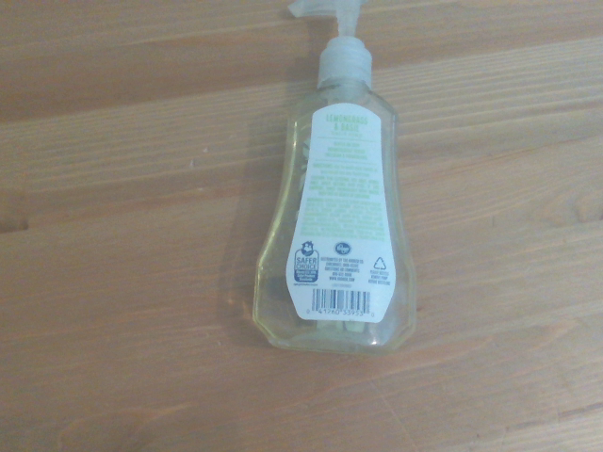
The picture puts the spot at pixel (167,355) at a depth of 0.288 m.
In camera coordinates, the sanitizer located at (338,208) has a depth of 0.273 m.
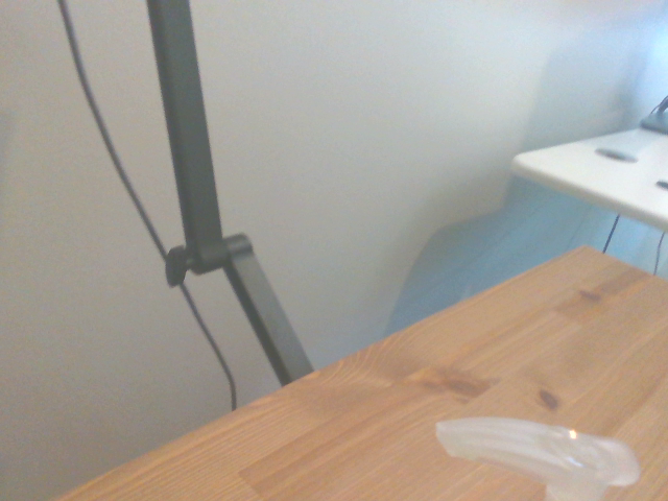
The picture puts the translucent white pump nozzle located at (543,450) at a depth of 0.410 m.
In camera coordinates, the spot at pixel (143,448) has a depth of 0.774 m.
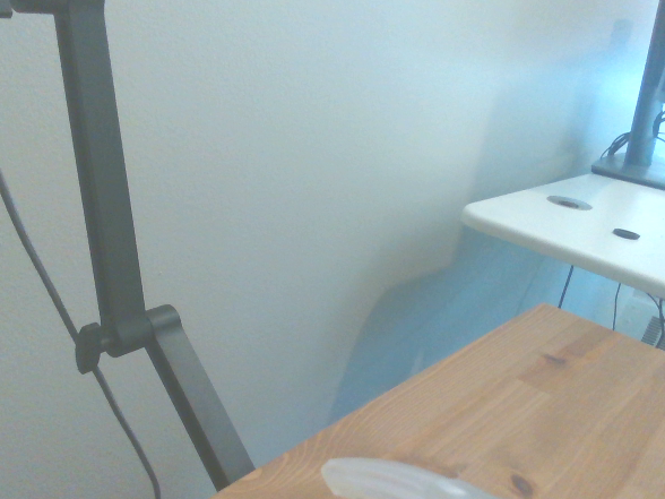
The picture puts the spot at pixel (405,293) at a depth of 1.048 m.
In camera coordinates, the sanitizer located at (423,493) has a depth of 0.407 m.
